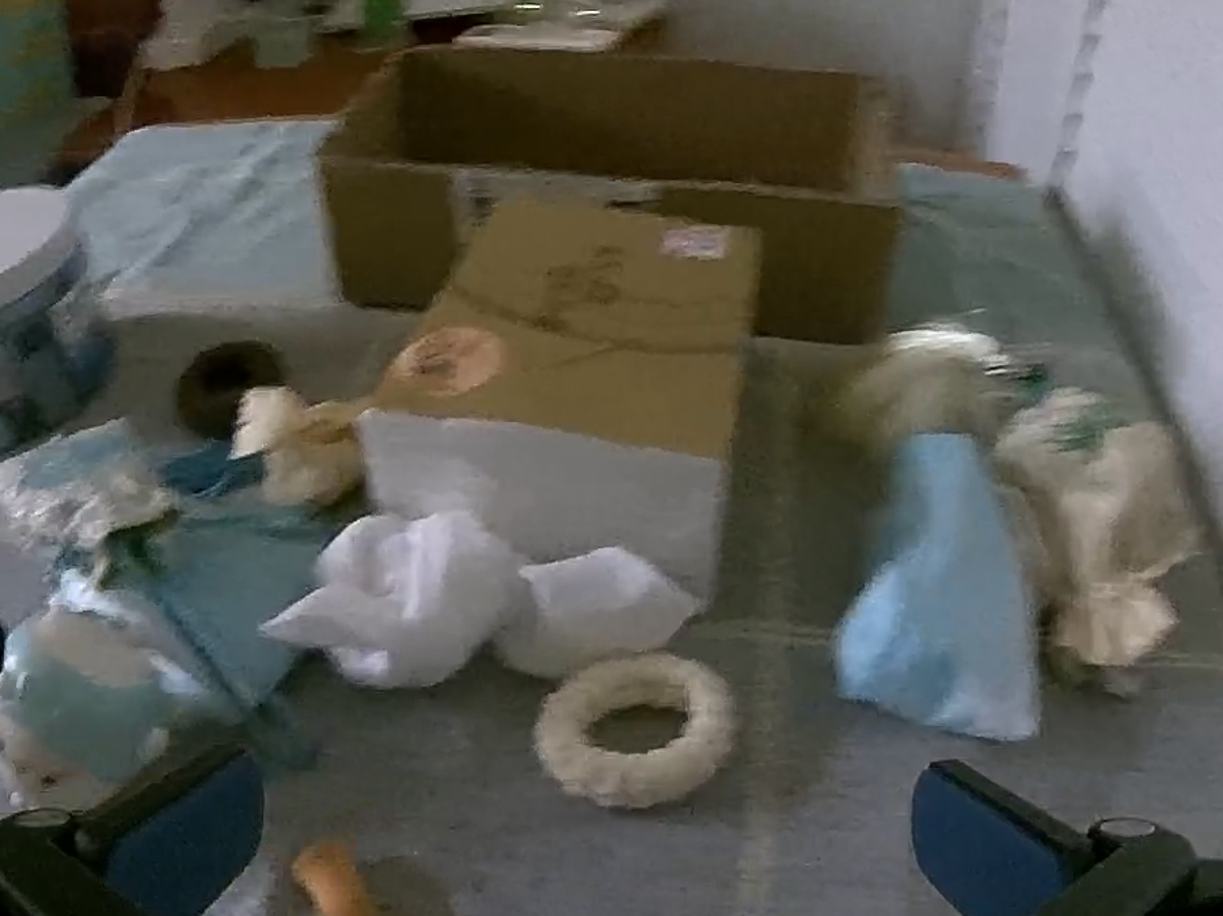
- Say the depth of the cardboard box located at x=448, y=132. [inches] Number only.
= 18.6
- Say the depth of the light blue pouch located at x=938, y=635. [inches] Number only.
= 9.3
- Say the depth of the cream scrunchie located at x=629, y=782. [inches] Number only.
= 9.1
